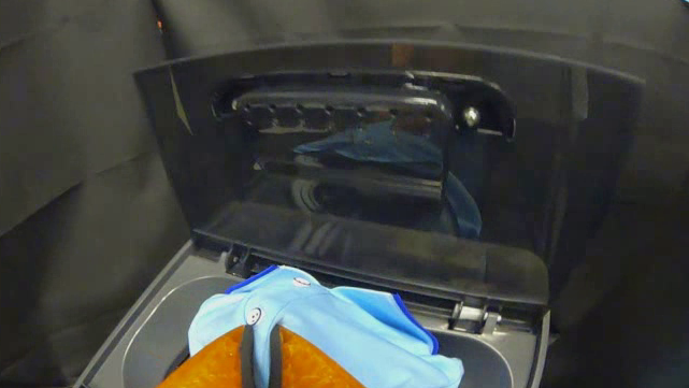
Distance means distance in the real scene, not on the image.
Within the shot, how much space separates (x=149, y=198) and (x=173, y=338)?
507mm

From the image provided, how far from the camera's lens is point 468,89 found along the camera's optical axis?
0.177m

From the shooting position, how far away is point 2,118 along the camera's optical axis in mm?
385

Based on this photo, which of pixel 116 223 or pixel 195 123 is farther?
pixel 116 223

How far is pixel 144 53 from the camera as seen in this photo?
0.568 m

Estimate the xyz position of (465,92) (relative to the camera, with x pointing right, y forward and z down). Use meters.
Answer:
(0.069, 0.178, -0.062)

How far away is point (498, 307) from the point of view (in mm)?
271

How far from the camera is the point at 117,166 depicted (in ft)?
1.979

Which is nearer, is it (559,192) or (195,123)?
(559,192)

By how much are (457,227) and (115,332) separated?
29.7cm

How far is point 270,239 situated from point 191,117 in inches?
5.45

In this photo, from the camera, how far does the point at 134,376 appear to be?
21.9cm

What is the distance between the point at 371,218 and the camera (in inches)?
10.53

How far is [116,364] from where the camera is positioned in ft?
0.712

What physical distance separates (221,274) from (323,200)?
5.19 inches

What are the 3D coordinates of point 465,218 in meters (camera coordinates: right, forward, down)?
(0.087, 0.241, 0.020)

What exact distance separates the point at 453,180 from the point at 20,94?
68.8 centimetres

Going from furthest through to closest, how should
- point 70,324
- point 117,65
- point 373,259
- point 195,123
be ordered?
point 70,324 > point 117,65 > point 373,259 > point 195,123

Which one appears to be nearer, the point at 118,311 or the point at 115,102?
the point at 115,102

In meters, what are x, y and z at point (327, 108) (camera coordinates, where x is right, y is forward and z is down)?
(-0.009, 0.207, -0.059)

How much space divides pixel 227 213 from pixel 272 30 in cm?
49.4

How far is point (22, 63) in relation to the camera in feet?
1.268

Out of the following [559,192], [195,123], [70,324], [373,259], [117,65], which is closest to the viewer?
[559,192]
